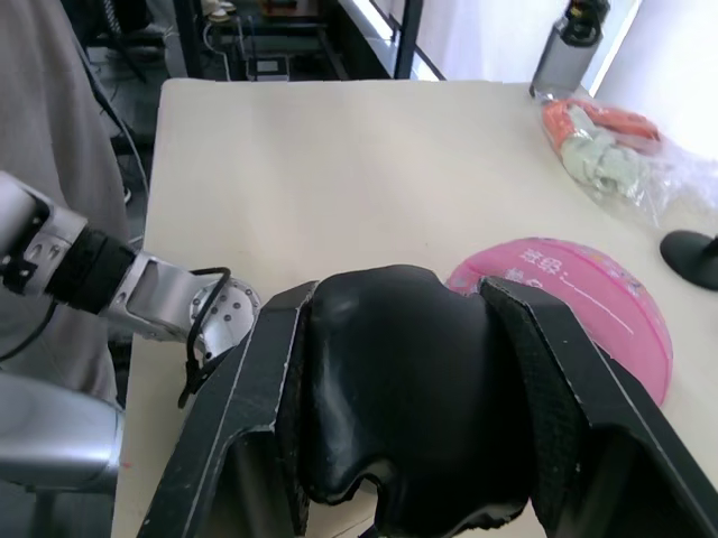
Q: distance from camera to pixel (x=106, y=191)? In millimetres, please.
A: 889
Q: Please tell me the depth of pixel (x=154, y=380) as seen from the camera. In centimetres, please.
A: 39.5
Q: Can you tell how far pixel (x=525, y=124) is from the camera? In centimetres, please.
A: 77.8
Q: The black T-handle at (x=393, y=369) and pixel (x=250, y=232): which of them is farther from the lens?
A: pixel (x=250, y=232)
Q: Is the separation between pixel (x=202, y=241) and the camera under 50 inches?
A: yes
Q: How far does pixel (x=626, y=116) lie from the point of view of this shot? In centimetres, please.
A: 70.5
